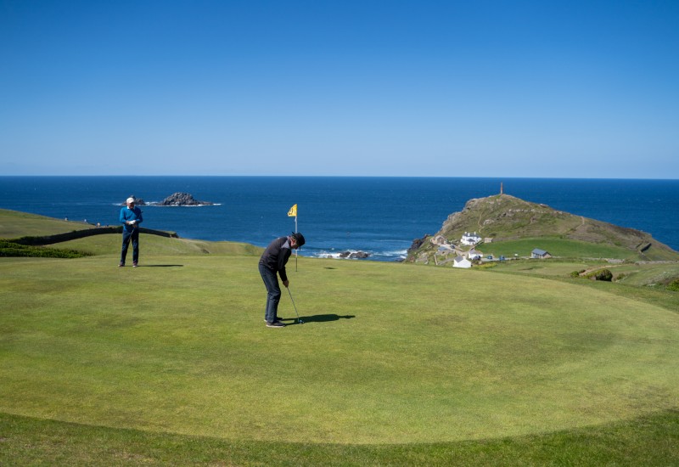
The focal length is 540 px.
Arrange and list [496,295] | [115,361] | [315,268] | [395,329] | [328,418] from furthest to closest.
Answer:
[315,268], [496,295], [395,329], [115,361], [328,418]

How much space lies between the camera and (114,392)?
27.8 ft

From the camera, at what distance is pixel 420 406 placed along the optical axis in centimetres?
845

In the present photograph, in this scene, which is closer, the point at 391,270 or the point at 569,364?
the point at 569,364

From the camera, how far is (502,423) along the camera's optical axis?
8.02 m

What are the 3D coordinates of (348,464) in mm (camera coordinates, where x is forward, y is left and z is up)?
(6695, -110, -2854)

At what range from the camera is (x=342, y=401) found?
27.8 feet

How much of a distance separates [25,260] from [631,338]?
72.6 ft

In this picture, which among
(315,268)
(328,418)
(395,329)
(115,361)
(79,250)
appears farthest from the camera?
(79,250)

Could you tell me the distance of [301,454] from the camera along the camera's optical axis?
6906 millimetres

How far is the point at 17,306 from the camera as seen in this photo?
528 inches

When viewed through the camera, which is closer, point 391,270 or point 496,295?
point 496,295

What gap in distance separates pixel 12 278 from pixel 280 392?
40.1 ft

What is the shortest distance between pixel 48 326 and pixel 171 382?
456 centimetres

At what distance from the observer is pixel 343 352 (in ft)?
35.7

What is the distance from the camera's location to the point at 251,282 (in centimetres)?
1814

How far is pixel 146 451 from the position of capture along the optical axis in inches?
264

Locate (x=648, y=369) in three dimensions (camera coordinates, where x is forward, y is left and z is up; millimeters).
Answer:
(10578, -6015, -2656)

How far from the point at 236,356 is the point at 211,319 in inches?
109

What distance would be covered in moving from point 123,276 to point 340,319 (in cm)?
850

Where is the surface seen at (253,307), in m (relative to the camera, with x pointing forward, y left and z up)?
(14.45, 2.29, -1.98)

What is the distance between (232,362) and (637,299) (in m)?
14.3

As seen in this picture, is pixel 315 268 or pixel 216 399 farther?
pixel 315 268
